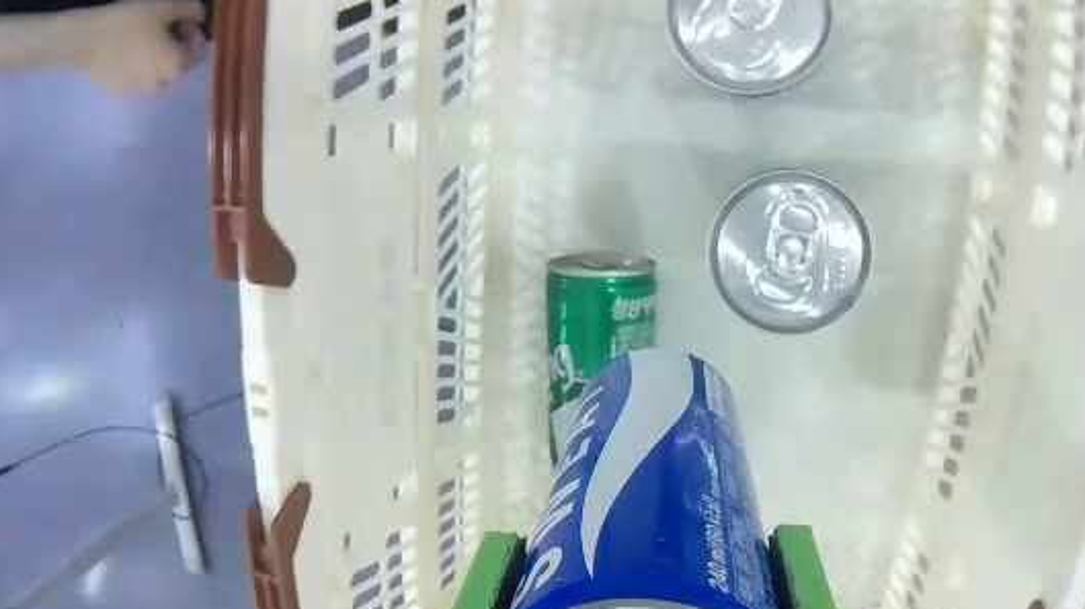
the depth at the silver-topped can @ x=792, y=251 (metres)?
0.220

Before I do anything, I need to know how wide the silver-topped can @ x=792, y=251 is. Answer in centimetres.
5.0

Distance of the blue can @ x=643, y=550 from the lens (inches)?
4.4

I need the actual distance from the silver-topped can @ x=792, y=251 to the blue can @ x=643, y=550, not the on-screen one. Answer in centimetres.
13.7

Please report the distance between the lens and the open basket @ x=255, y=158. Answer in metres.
0.180

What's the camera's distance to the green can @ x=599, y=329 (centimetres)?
32.5

